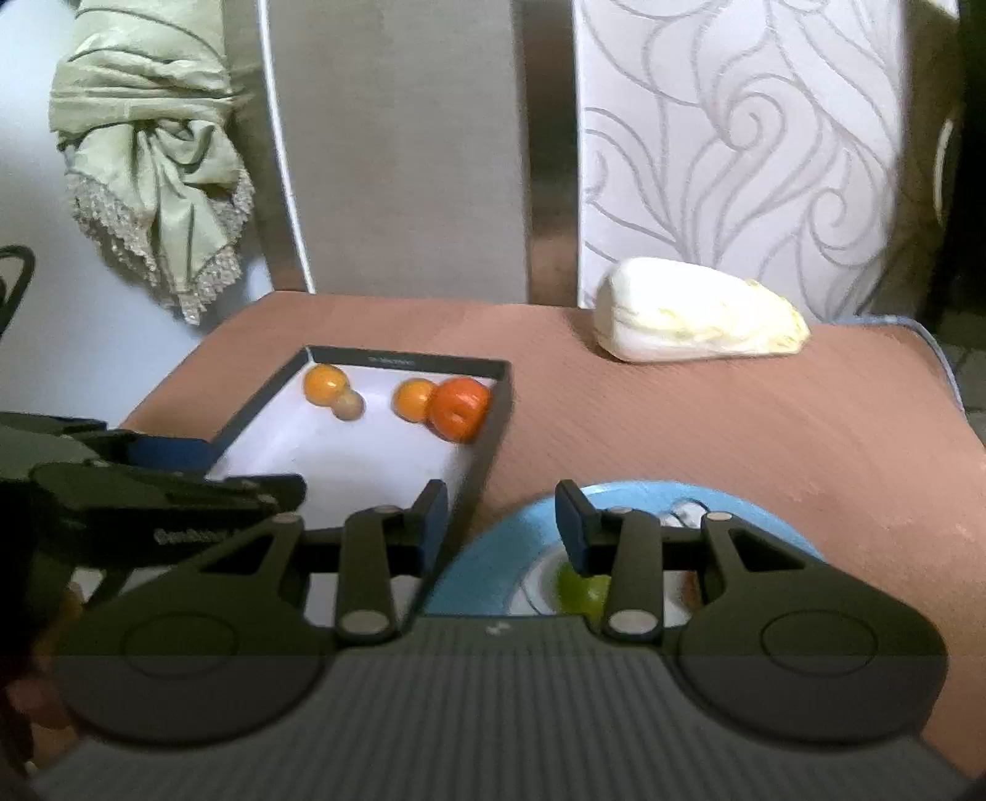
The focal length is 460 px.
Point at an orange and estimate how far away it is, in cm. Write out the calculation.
Pixel: (412, 396)
Edges: (406, 420), (418, 378)
Apparent span = sqrt((418 - 406)^2 + (420 - 378)^2) = 44 px
Real span ≈ 3.0 cm
Depth = focal length * real span / apparent span = 460 * 3.0 / 44 = 31.4 cm
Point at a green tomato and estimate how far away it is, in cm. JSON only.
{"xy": [580, 596], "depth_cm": 18.4}
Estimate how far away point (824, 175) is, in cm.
39.8
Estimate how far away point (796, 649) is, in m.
0.043
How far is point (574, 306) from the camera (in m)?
0.490
